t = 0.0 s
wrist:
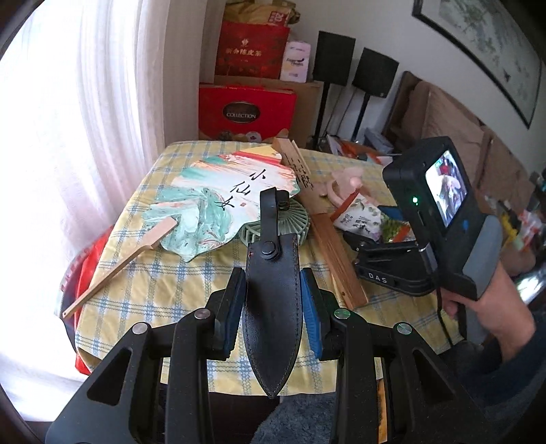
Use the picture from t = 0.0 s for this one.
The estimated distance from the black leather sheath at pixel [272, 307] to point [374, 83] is 102cm.
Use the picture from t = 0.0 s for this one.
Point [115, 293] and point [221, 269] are 12cm apart.
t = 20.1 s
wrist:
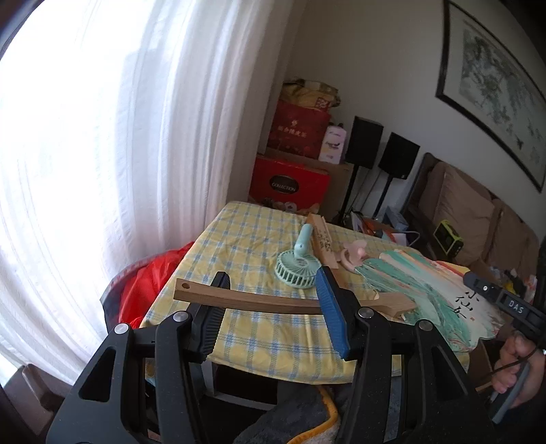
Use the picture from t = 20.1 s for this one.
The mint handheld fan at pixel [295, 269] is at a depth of 34cm.
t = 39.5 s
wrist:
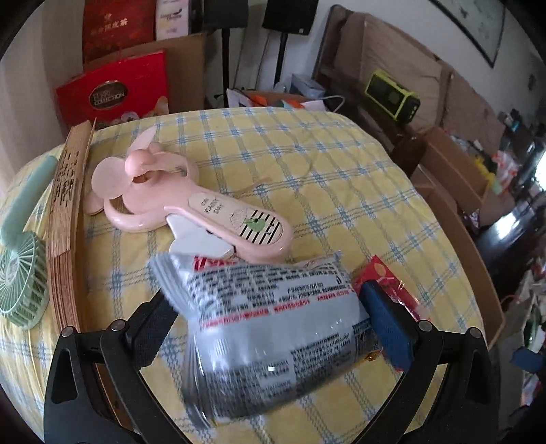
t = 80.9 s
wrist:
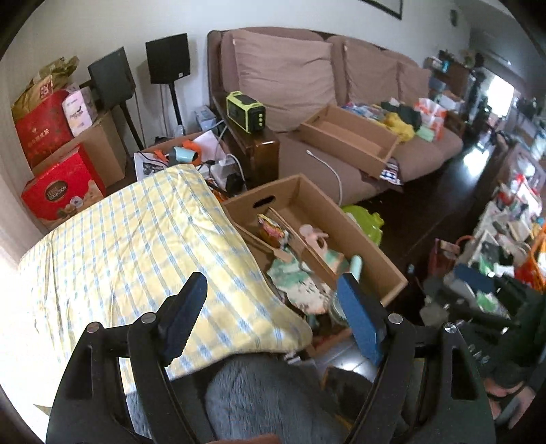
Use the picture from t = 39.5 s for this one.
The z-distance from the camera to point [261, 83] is 84cm.
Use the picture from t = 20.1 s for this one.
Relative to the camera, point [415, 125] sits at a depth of 96cm.
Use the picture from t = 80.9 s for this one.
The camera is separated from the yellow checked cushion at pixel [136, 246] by 30cm.
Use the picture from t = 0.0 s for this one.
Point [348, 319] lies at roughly 7cm from the camera.
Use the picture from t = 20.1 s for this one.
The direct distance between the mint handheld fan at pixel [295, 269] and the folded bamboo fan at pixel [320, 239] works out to 12cm.
